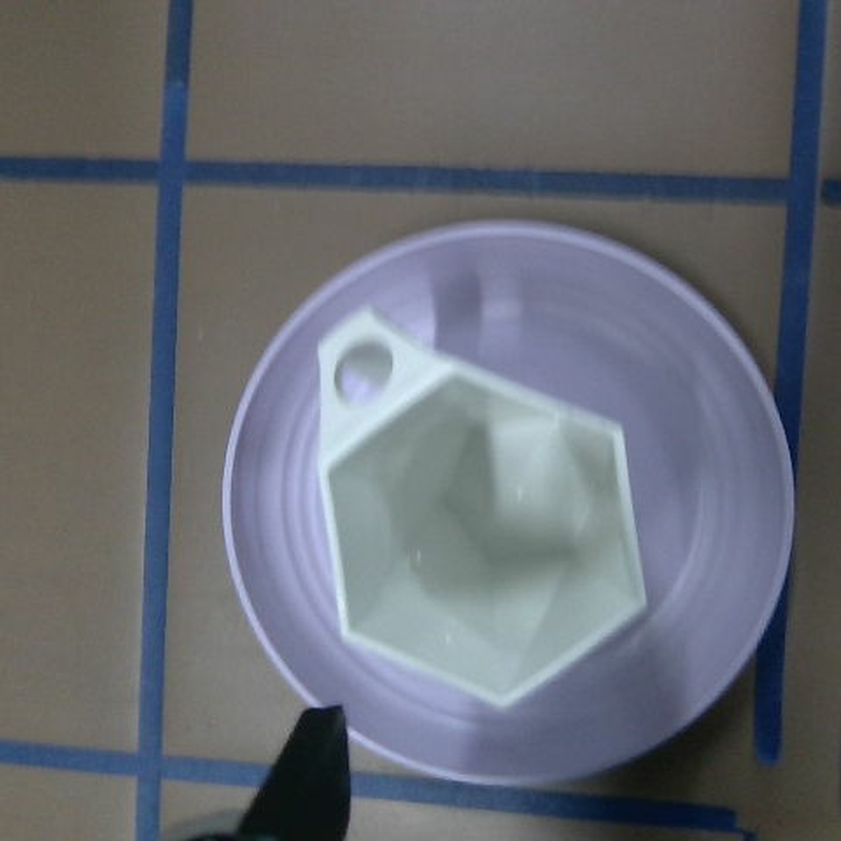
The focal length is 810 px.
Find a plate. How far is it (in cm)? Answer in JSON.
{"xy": [561, 310], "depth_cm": 29.3}
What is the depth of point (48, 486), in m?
0.33
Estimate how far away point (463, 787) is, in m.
0.32
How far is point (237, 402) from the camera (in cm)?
31.7
